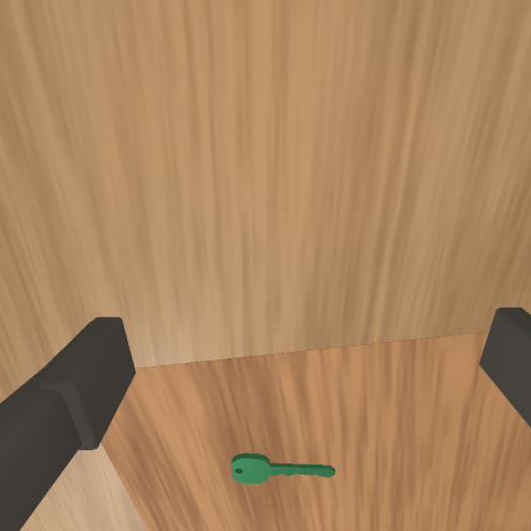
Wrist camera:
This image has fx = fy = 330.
**the depth at the key at pixel (263, 469)?**
16.8 cm.

**Tell me whether the jaws would still fall short of the point at (252, 459) once pushed 1.9 cm along their axis. True or false?**
True.

**Where does the key at pixel (263, 469) sit laterally compared with the fingertips?**
Left 1.6 cm.

**Could you tell me the side and height adjustment to line the gripper up with the point at (478, 429)?**
Right 8.8 cm, then down 7.8 cm.

